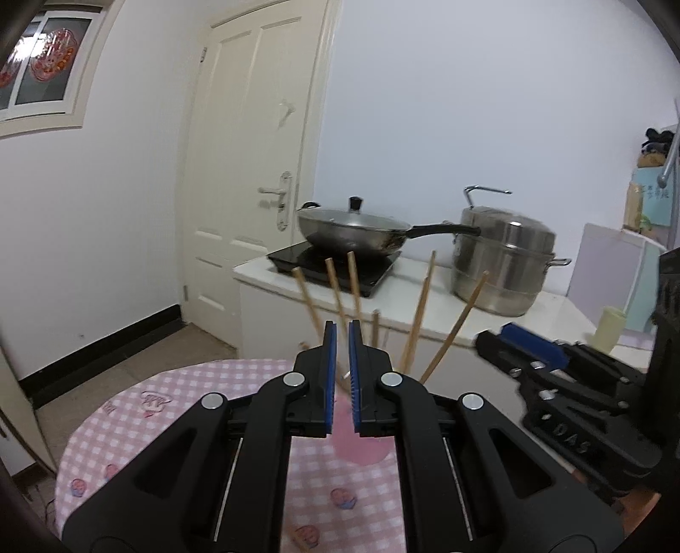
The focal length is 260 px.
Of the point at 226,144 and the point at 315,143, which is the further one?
the point at 226,144

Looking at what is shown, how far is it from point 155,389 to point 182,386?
4.6 centimetres

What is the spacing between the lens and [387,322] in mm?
494

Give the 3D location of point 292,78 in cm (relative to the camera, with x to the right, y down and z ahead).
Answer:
(-21.9, -79.6, 92.7)

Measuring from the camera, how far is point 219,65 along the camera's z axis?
3.409ft

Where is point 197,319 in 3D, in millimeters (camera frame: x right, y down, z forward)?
(-959, 378, 1523)

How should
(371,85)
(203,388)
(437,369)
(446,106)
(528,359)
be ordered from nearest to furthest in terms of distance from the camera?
(528,359), (203,388), (437,369), (446,106), (371,85)

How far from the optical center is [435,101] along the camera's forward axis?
30.25 inches

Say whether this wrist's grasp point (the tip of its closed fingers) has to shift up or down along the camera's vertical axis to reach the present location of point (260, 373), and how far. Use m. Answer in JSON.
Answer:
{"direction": "down", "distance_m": 0.145}

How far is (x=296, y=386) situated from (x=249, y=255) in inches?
48.14

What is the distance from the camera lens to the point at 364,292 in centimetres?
56.7

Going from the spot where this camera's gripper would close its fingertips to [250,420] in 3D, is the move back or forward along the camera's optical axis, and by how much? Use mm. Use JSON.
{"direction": "back", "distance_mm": 71}

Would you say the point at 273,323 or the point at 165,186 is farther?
the point at 165,186

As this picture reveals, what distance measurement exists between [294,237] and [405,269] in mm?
507

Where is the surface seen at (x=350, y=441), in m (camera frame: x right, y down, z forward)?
(0.008, 0.195, 0.240)

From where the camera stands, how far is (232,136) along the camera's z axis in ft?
3.622

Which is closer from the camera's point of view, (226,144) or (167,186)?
(226,144)

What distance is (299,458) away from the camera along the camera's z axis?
24.9 cm

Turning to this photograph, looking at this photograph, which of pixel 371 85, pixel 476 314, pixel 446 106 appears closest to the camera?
pixel 476 314

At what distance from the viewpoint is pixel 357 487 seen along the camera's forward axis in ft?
0.709

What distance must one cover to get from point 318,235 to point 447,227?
1.003ft

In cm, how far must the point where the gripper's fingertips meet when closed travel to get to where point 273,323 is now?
50.8

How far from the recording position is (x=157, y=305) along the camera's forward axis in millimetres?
1385

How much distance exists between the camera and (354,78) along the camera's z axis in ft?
2.769

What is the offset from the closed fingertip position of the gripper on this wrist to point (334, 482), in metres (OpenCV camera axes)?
(-0.009, 0.214, 0.090)

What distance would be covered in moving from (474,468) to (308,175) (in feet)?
3.441

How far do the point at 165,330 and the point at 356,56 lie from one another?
1854 millimetres
